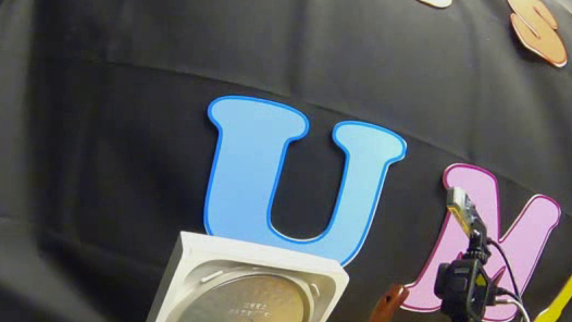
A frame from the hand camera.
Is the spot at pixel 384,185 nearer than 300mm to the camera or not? No.
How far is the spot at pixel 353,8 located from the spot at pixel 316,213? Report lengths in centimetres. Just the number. 43.5
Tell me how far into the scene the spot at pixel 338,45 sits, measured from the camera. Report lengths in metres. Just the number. 0.604
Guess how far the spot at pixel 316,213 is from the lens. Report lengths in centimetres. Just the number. 58.8
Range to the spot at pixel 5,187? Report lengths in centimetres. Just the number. 49.9
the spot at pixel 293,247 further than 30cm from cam Yes.
